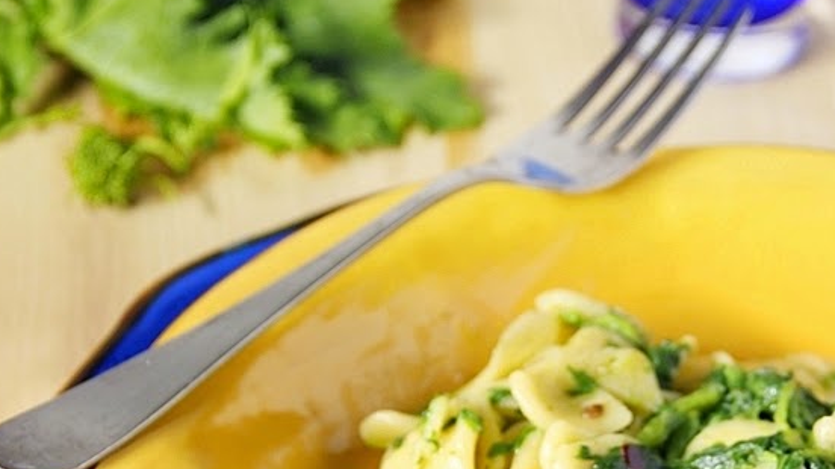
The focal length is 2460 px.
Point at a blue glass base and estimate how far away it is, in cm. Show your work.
Location: (752, 40)
Opposite edges: (623, 35), (817, 40)
Size in pixels = √((817 − 623)² + (40 − 35)²) = 194 px
Actual size ≈ 5.0 cm
Depth = focal length × actual size ÷ size in pixels = 2460 × 5.0 ÷ 194 = 63.4 cm
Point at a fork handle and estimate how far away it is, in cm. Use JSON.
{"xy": [177, 359], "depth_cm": 45.4}
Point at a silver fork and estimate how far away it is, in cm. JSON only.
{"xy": [533, 162], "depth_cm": 51.4}
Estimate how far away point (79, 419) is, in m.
0.443
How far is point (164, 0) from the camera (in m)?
0.607
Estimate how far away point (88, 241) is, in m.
0.581
